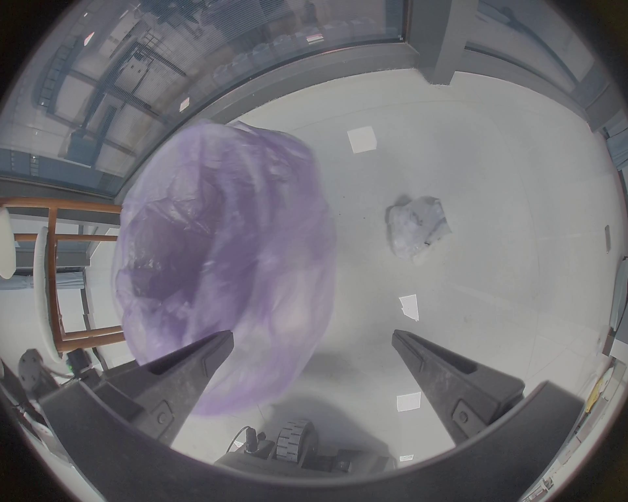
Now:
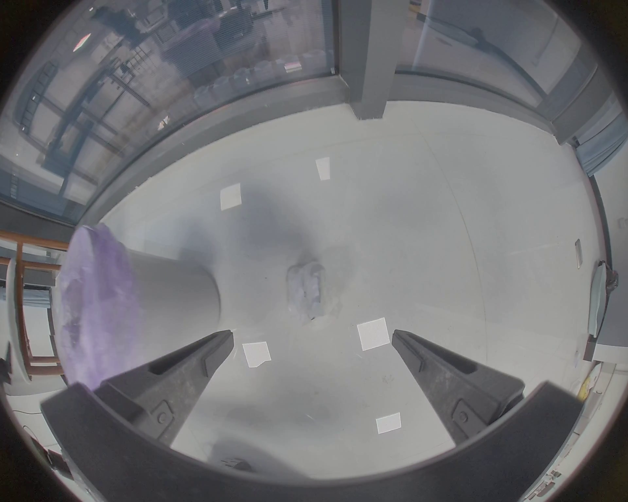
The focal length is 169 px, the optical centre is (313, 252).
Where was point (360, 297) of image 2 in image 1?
[450, 236]
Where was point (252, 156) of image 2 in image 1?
[334, 106]
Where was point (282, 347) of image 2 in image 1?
[379, 284]
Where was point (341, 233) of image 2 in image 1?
[431, 178]
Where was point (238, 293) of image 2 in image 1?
[334, 231]
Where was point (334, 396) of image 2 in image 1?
[422, 336]
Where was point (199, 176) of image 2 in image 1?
[275, 124]
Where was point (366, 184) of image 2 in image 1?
[446, 139]
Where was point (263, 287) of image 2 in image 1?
[361, 224]
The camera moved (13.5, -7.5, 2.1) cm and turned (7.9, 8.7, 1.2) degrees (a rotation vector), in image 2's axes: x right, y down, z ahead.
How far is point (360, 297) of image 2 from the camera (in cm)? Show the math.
Match in image 1: (450, 236)
Lens distortion: too large to triangulate
Depth by eye ~ 28.4 cm
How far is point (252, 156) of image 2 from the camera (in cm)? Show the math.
Match in image 1: (334, 106)
Lens distortion: too large to triangulate
Depth by eye ~ 35.6 cm
